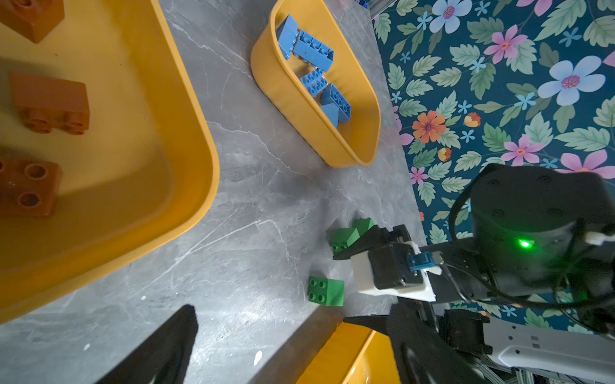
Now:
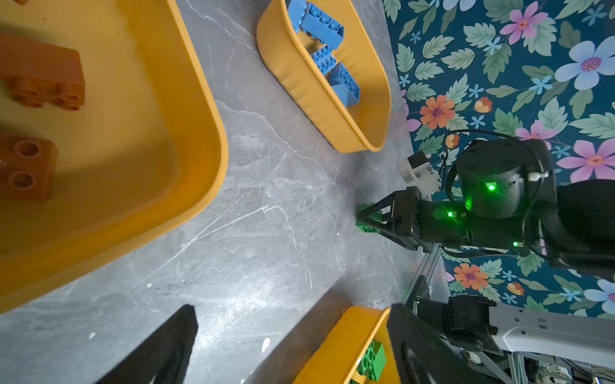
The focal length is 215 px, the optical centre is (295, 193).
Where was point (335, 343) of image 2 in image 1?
[328, 356]
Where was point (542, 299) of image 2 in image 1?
[540, 311]
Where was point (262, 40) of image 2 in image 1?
[255, 65]
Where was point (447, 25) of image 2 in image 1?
[434, 46]
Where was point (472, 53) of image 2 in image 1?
[459, 71]
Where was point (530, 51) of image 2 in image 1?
[513, 70]
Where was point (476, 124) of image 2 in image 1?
[466, 138]
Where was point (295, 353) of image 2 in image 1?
[288, 367]
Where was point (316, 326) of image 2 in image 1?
[309, 339]
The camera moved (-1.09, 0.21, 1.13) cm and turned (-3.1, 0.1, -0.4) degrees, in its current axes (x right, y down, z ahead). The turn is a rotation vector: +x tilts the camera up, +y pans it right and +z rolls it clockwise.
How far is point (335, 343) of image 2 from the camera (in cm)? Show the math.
Match in image 1: (328, 356)
Lens distortion: small, but non-square pixels can throw off triangulation
Depth by eye ≈ 27.9 cm
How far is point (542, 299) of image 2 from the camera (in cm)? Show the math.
Match in image 1: (540, 311)
Lens distortion: small, but non-square pixels can throw off triangulation
Depth by eye ≈ 59.2 cm
